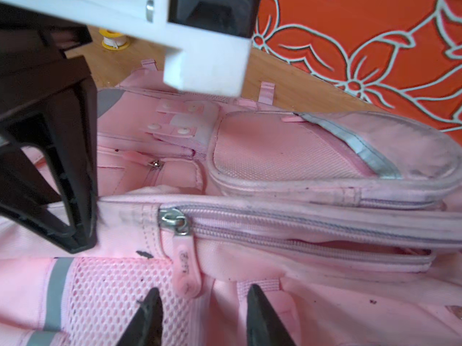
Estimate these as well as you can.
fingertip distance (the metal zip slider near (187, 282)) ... 2 centimeters
